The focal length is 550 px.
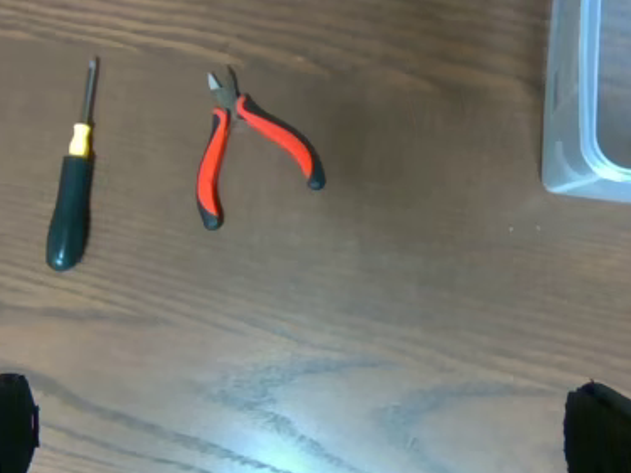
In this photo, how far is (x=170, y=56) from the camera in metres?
0.378

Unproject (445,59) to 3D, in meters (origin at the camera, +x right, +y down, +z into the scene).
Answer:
(0.087, -0.119, 0.366)

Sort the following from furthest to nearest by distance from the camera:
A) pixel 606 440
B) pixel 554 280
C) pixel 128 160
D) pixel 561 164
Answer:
pixel 128 160 → pixel 554 280 → pixel 561 164 → pixel 606 440

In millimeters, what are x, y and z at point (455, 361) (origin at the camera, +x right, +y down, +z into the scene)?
(86, 77, 343)

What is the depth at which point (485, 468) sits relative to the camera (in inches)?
13.19

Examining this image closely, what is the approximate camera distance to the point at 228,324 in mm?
354

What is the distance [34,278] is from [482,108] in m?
0.321

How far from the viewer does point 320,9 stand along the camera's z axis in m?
0.376

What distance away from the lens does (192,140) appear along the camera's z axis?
0.370 m

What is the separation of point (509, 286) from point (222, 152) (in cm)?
20.4

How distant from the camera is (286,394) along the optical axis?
34.7 cm

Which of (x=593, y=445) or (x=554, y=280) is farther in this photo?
(x=554, y=280)

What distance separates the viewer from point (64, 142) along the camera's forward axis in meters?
0.376

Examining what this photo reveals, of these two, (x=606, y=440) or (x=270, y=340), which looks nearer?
(x=606, y=440)

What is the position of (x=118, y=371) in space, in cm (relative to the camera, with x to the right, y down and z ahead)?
(-12.8, 8.7, 35.5)

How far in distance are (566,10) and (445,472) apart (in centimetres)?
27.5

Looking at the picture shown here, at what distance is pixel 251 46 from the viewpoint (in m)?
0.376

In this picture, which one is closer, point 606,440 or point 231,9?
point 606,440

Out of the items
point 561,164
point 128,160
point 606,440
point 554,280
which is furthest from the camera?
point 128,160

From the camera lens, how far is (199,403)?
35.0 centimetres

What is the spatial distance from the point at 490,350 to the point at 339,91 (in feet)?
0.636

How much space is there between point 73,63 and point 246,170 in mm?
152

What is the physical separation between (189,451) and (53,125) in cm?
24.1
